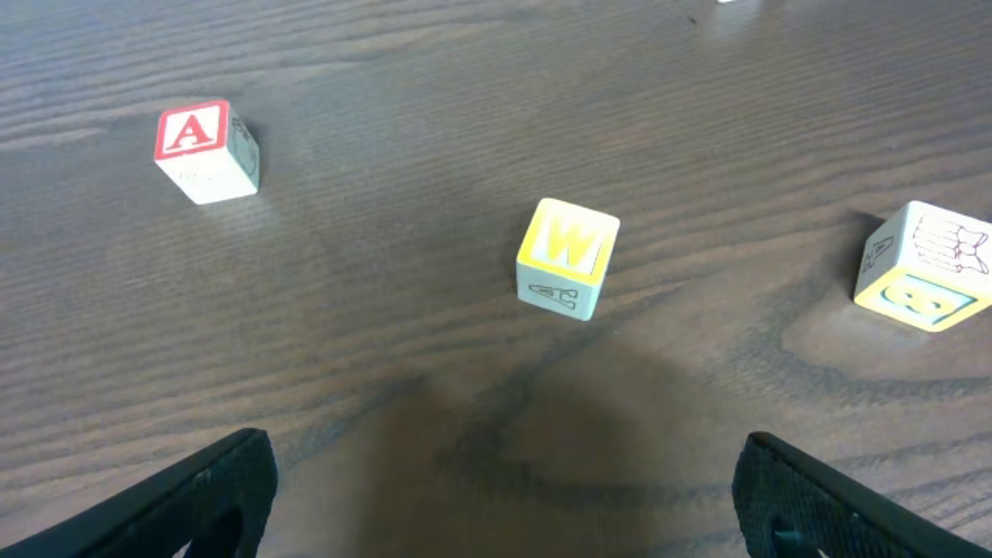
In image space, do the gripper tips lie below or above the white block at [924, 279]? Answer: In the image, the gripper tips are below the white block at [924, 279].
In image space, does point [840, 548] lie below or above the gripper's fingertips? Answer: In the image, point [840, 548] is below the gripper's fingertips.
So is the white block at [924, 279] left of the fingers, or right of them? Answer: right
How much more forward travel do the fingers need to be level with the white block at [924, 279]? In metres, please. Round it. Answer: The white block at [924, 279] is 0.08 m ahead.
